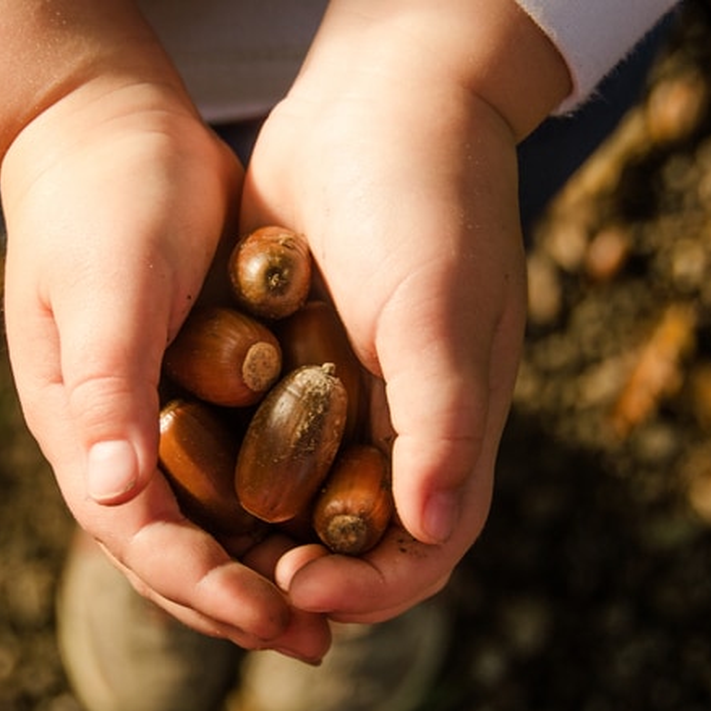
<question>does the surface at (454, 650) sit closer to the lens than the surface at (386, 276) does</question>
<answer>Nope.</answer>
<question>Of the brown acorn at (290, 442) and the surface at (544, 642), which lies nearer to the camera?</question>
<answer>The closer one is the brown acorn at (290, 442).</answer>
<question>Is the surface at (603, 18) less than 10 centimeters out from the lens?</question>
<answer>Nope.</answer>
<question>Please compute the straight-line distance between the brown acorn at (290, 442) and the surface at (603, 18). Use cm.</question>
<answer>roughly 8.6 centimeters</answer>
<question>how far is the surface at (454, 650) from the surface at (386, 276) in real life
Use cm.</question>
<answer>Close to 14.0 centimeters.</answer>
